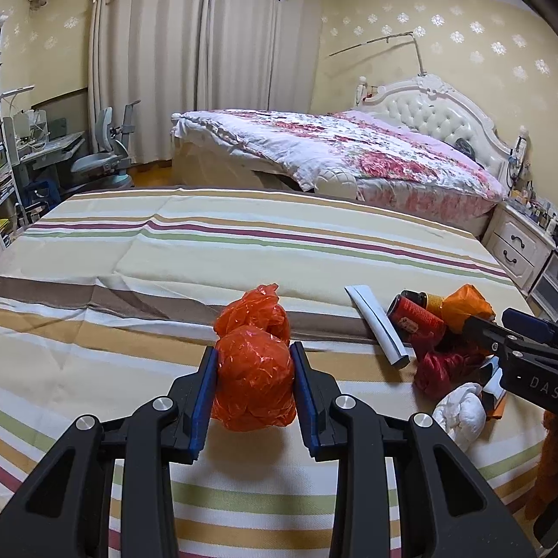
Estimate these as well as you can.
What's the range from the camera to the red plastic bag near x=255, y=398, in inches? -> 3.9
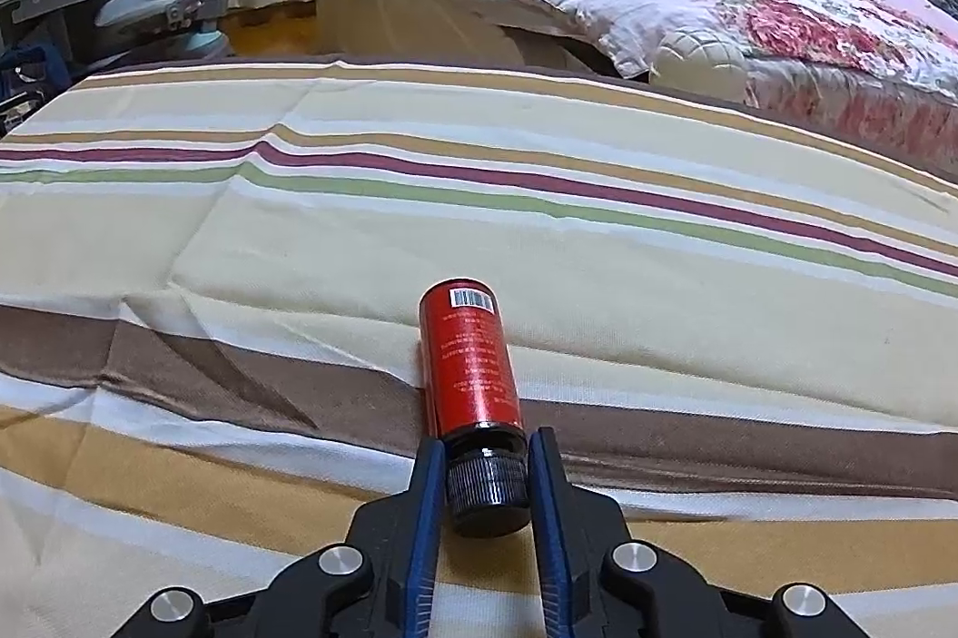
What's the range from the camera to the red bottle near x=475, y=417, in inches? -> 5.0
